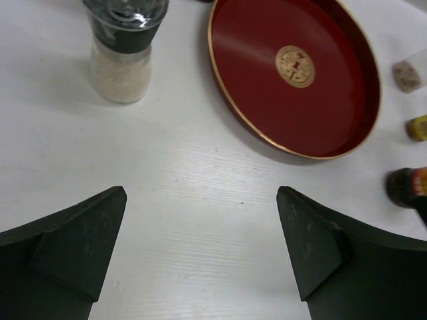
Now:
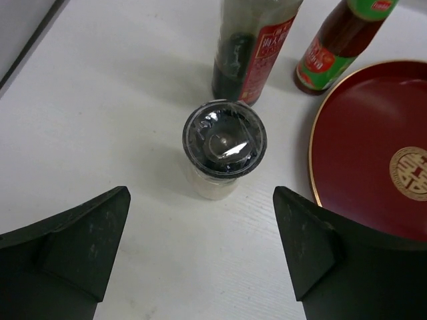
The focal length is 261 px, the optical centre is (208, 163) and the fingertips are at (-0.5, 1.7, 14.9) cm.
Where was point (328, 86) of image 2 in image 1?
out of view
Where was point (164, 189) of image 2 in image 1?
[67, 100]
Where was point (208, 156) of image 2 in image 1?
[112, 15]
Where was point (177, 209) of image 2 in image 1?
[87, 119]
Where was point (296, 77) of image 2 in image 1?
out of view
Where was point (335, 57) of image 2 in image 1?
out of view
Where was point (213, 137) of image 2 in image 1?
out of view
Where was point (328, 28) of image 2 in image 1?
out of view
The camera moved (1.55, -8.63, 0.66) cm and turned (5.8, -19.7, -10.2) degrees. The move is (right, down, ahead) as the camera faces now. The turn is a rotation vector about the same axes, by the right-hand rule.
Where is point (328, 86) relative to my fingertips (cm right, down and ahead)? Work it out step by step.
In image 1: out of view, so can't triangulate
Estimated depth ≈ 33.2 cm
Right of the camera ≈ 15.4 cm
Down from the camera ≈ -10.0 cm
From the fingertips = (right, down, depth) - fingertips = (15.4, -10.0, 33.2) - (-0.5, 1.7, 14.9) = (15.9, -11.7, 18.3) cm
Would closing now pinch that exact spot? no
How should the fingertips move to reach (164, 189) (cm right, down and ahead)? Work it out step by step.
In image 1: (67, 100)
Lens distortion: small
Without the rotation = (67, 100) rotated by (-5.8, 19.7, 10.2) degrees = (179, 119)
Shift in y = 119 - 189 = -70 px
Pixels from centre = 119 - 163 = -44 px
Depth = (focal length · move down - pixels from centre · move ahead) / shift = (261 · (-8.63) - (-44) · 0.66) / (-70) = (-2252.43 - (-29.04)) / (-70) = -2223.39 / (-70) = 31.8 cm
Right of the camera = (x - centre x) · depth / focal length = (164 - 208) · 31.8 / 261 = -5.4 cm
Down from the camera = (y - centre y) · depth / focal length = (189 - 163) · 31.8 / 261 = 3.2 cm
From the fingertips = (right, down, depth) - fingertips = (-5.4, 3.2, 31.8) - (-0.5, 1.7, 14.9) = (-4.9, 1.5, 16.9) cm
Would closing now pinch that exact spot? no
